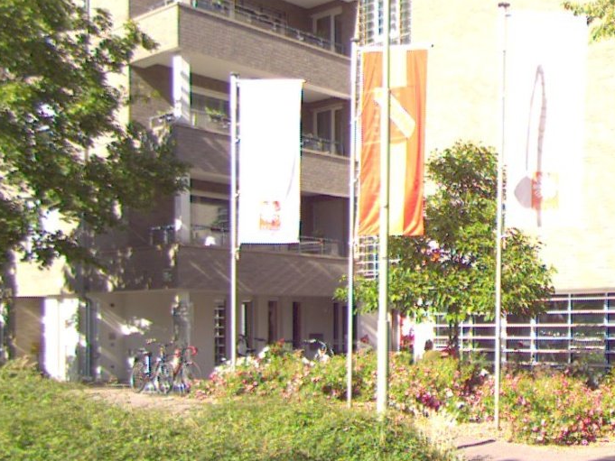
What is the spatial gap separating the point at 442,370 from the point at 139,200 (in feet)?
28.5

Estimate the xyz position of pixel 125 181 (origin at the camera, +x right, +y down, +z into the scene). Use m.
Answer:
(-3.73, -0.96, 20.93)

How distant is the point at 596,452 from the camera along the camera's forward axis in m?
10.1

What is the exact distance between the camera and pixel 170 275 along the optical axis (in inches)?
924

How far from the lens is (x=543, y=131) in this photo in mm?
12846

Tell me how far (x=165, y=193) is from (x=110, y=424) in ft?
64.6

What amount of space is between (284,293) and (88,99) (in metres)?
11.7

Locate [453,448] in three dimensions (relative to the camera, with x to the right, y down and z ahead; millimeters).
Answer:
(1572, 2286, 9527)

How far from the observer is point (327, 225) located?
28.6m

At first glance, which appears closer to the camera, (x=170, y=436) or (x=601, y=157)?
(x=170, y=436)

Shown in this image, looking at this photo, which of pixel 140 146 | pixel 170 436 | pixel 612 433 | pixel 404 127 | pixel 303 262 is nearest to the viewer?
pixel 170 436

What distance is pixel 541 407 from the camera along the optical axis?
11947 mm

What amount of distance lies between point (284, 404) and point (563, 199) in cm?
516

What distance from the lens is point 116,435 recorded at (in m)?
6.93

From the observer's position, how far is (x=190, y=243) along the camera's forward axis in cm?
2372

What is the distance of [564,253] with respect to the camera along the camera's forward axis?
839 inches

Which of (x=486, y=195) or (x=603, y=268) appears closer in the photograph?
(x=486, y=195)

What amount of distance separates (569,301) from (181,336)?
9.82m

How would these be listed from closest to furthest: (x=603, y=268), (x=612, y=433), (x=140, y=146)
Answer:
(x=612, y=433) → (x=603, y=268) → (x=140, y=146)

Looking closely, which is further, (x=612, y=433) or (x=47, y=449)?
(x=612, y=433)

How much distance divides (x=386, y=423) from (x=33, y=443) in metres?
3.79

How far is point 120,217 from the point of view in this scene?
2552 cm

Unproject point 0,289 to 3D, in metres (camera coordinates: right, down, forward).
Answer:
(-9.21, 1.89, 30.70)
